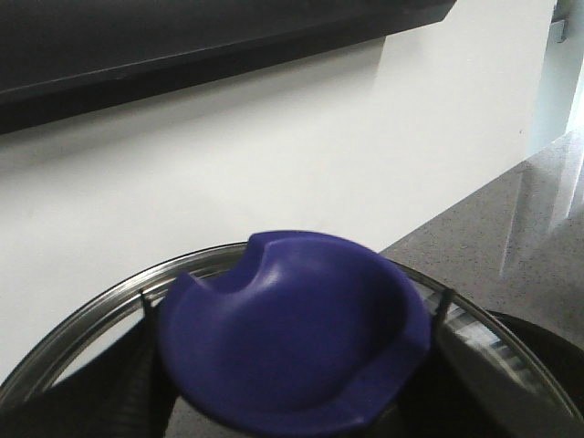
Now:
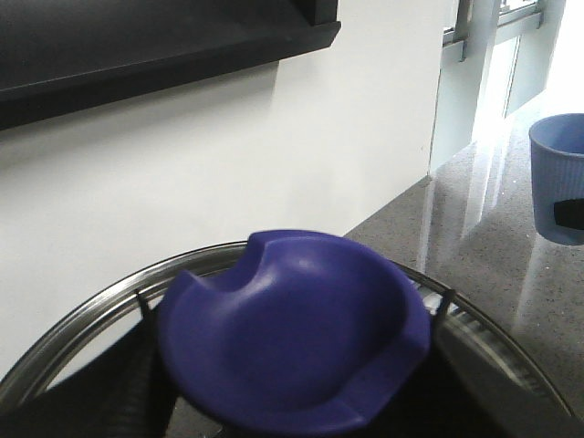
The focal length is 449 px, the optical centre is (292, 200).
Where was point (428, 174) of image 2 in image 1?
[525, 160]
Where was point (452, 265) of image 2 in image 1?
[551, 254]
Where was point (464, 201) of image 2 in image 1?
[565, 189]
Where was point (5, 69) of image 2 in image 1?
[163, 40]
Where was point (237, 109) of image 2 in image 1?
[343, 85]
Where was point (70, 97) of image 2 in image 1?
[213, 67]
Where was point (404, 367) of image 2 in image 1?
on the gripper
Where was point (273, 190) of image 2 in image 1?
[369, 167]
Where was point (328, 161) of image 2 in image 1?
[424, 140]
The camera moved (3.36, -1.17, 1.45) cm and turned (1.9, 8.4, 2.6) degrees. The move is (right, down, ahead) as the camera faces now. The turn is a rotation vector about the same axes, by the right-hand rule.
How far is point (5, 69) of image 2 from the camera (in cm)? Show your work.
Same point in image 1: (163, 40)
Lens distortion: small
With the camera's turn undone = (163, 40) rotated by (-1.9, -8.4, -2.6) degrees = (83, 56)
Disparity in x = 83 - 5 = 78 px
Pixels from centre = 83 - 292 = -209 px
Depth = (focal length · move right - pixels from centre · move ahead) / disparity = (449 · 3.36 - (-209) · 1.45) / 78 = (1508.64 - (-303.05)) / 78 = 1811.69 / 78 = 23.2 cm
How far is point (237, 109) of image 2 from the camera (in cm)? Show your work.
Same point in image 1: (343, 85)
Lens distortion: small
With the camera's turn undone = (343, 85) rotated by (-1.9, -8.4, -2.6) degrees = (272, 101)
Disparity in x = 272 - 237 = 35 px
Pixels from centre = 272 - 292 = -20 px
Depth = (focal length · move right - pixels from centre · move ahead) / disparity = (449 · 3.36 - (-20) · 1.45) / 35 = (1508.64 - (-29)) / 35 = 1537.64 / 35 = 43.9 cm
